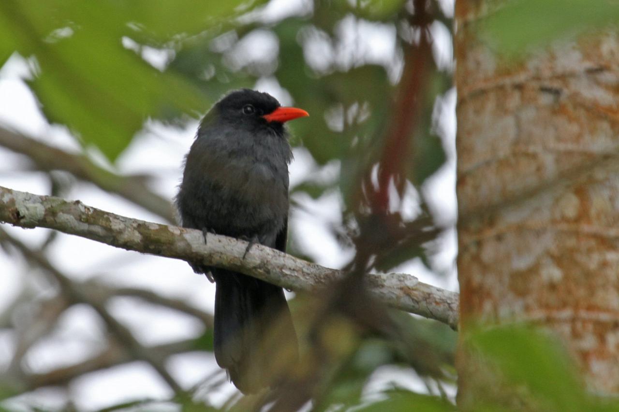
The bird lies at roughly 36.2 inches from the camera.
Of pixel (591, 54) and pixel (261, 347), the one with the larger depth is pixel (261, 347).
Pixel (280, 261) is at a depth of 31.4 inches.
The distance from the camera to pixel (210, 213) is 36.0 inches.
